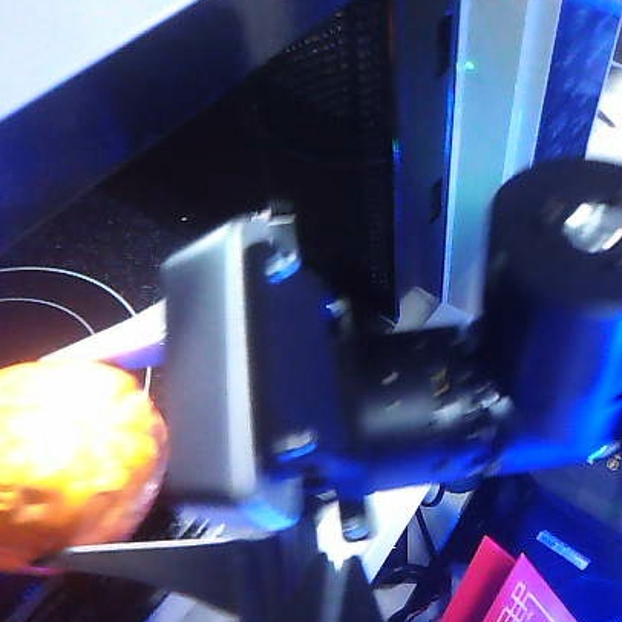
**Question:** How far left/right must the TCP travel to sit in line with the orange? Tell me briefly.
**Answer:** Should be 105 mm to the left.

**Question:** Teleop check — nudging the hand 160 mm forward, would it still be short of the orange? (yes/no)
**Answer:** No

